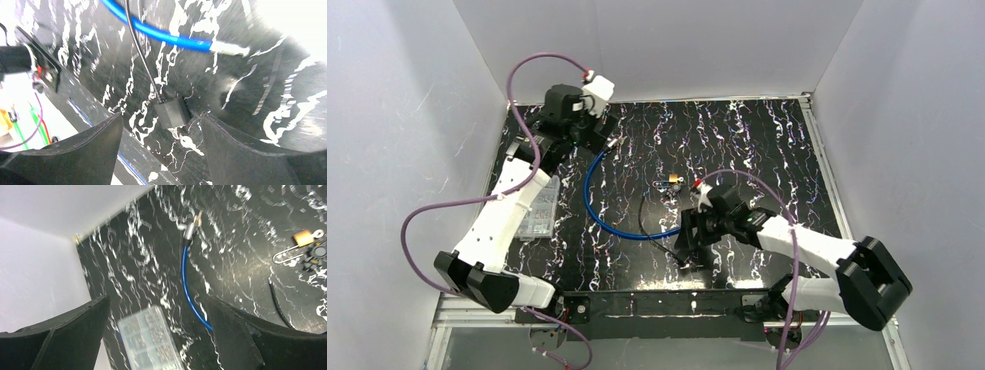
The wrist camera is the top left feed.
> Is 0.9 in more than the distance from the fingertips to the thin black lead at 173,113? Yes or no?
no
